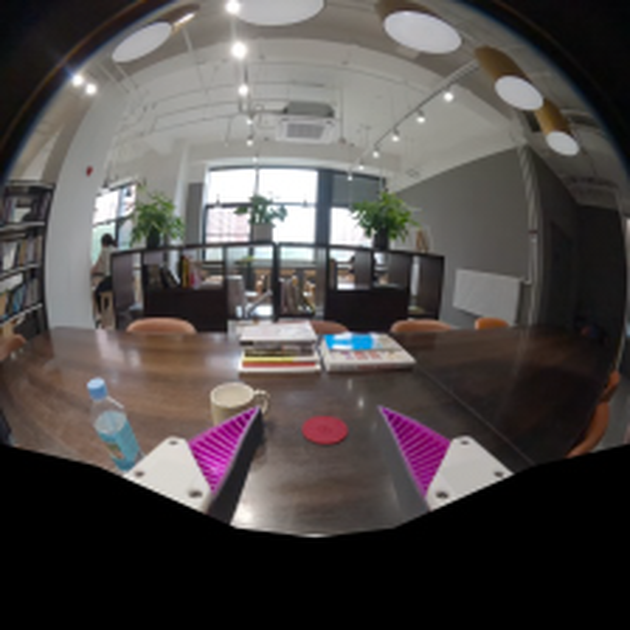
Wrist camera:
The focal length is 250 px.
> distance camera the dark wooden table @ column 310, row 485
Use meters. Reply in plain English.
The range from the camera to the dark wooden table @ column 310, row 485 is 0.31 metres.
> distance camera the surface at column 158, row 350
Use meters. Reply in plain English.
The range from the camera to the surface at column 158, row 350 is 0.77 metres.
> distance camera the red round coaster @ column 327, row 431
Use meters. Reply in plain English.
The range from the camera to the red round coaster @ column 327, row 431 is 0.44 metres.
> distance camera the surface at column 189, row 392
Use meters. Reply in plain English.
The range from the camera to the surface at column 189, row 392 is 0.54 metres.
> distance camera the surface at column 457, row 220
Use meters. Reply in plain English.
The range from the camera to the surface at column 457, row 220 is 3.82 metres.
